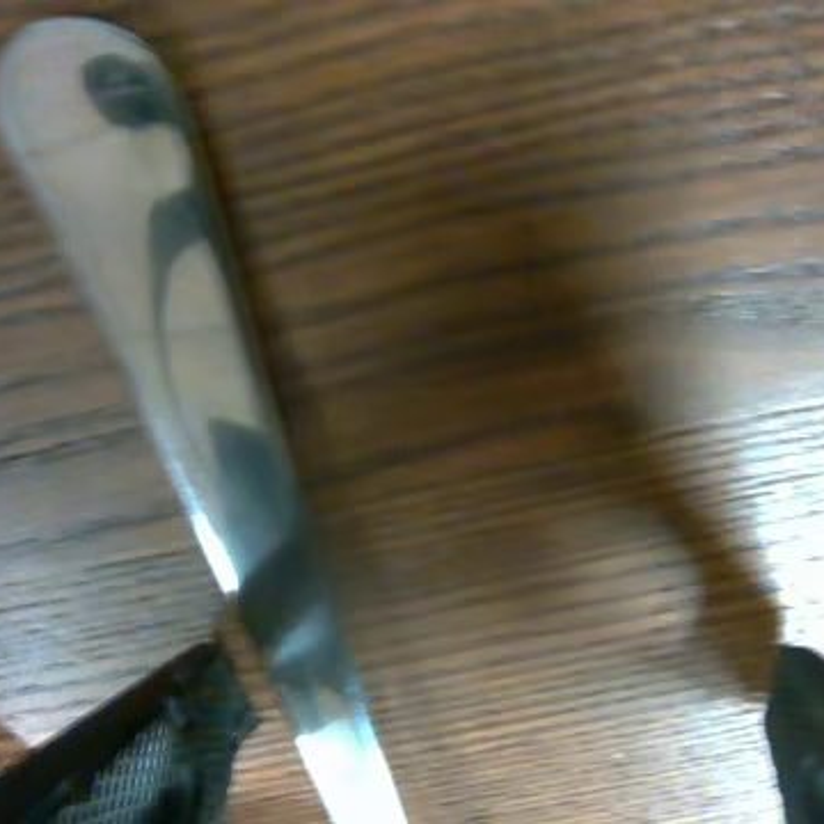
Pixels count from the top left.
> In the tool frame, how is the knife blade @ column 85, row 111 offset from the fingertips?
Go 41mm left, 68mm up and 8mm forward.
